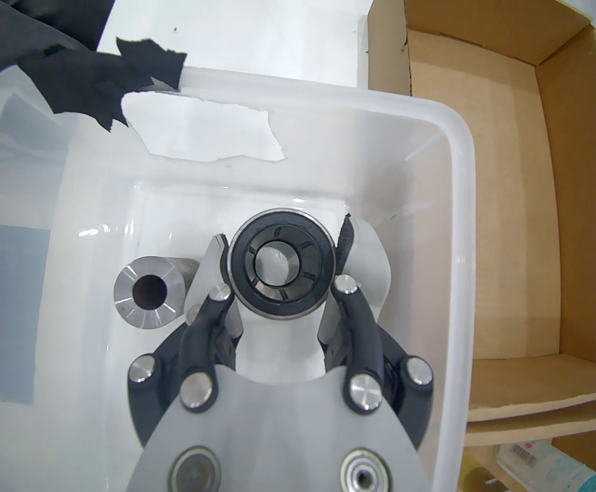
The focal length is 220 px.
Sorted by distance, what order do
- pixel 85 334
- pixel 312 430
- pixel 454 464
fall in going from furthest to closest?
pixel 85 334, pixel 454 464, pixel 312 430

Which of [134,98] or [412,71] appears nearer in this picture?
[134,98]

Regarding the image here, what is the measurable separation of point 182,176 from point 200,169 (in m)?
0.023

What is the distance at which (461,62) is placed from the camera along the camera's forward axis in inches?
7.99

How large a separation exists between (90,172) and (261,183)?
0.425 ft

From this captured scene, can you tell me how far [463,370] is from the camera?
0.251ft

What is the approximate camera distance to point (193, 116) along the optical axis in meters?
0.098

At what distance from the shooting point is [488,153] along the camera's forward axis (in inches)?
7.66

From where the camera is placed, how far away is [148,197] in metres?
0.170

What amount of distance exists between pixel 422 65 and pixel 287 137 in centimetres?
19.3

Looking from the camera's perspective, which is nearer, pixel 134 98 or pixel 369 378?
pixel 369 378

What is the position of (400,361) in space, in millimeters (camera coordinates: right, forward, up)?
(36, 70, -40)

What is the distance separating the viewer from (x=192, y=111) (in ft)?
0.311

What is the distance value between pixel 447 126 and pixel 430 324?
82mm

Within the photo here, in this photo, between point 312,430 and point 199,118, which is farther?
point 199,118

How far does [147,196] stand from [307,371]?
18.1 cm

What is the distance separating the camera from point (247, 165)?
0.142 metres

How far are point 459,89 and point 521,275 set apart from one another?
0.183 metres

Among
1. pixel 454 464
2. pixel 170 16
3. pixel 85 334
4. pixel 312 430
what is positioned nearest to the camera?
pixel 312 430

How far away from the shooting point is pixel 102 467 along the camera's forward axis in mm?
146

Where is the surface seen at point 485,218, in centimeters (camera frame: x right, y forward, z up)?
(17.3, 18.7, 1.7)

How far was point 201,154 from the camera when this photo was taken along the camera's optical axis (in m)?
0.133

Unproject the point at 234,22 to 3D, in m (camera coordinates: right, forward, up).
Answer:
(-0.051, 0.194, 0.199)
